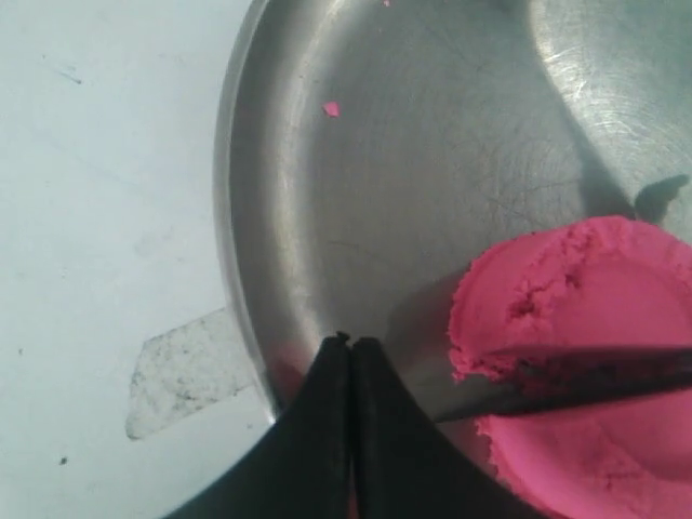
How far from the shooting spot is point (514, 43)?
0.544 feet

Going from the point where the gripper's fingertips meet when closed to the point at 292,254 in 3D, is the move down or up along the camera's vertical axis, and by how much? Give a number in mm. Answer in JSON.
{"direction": "up", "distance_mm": 27}

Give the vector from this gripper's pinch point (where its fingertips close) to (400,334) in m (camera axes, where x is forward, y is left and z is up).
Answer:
(0.018, -0.013, 0.006)

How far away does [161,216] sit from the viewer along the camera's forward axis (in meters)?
0.138

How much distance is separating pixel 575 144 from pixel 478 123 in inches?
1.24

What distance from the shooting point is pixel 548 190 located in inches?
6.17

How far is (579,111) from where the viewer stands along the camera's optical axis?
6.51 inches

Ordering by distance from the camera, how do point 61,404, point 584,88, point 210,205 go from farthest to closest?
point 584,88 → point 210,205 → point 61,404

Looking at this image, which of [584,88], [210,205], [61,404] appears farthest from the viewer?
[584,88]

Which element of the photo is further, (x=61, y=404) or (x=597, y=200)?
(x=597, y=200)

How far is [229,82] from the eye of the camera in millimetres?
147

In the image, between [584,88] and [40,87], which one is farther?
[584,88]

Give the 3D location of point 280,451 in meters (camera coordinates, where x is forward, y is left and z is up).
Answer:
(0.074, 0.009, -0.030)

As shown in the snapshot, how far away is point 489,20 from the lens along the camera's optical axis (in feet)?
0.542

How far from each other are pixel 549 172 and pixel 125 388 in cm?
12.9

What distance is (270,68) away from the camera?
0.485ft

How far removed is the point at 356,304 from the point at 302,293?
0.047 feet

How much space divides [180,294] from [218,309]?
1.0 cm

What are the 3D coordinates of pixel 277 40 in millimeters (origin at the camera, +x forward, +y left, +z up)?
(149, 19, 54)

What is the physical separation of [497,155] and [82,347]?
0.398 feet

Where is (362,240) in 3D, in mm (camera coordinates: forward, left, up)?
(144, -5, -1)

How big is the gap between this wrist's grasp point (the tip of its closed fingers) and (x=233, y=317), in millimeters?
36

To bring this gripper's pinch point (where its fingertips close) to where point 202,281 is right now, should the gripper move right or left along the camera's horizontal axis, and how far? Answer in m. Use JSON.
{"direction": "left", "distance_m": 0.038}

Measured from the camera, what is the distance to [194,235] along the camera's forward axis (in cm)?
13.9

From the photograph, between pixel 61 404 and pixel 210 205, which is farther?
pixel 210 205

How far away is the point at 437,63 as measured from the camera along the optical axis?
15.9 centimetres

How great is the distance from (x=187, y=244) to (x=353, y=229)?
0.043 m
